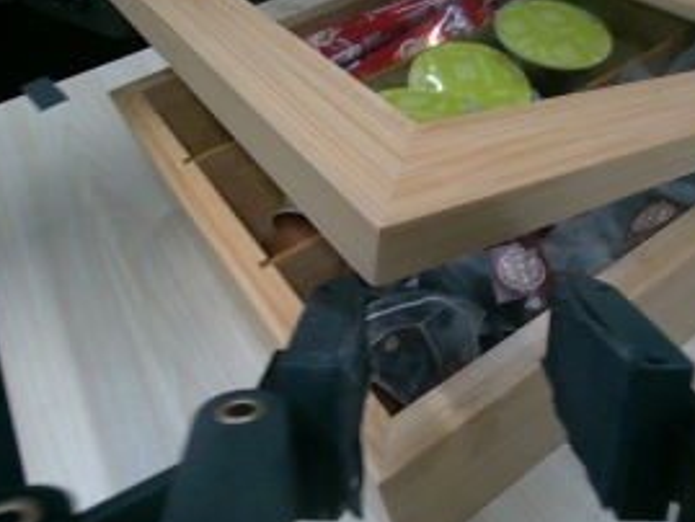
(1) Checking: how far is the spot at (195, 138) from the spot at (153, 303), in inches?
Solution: 3.3 in.
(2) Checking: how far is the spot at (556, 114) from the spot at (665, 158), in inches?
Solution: 1.0 in.
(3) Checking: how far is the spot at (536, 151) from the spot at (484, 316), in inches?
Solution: 3.3 in.
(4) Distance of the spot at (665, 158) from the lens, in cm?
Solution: 11.0 cm.
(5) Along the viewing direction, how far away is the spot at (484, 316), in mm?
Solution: 173 mm.
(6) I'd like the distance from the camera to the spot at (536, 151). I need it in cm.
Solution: 9.8 cm.
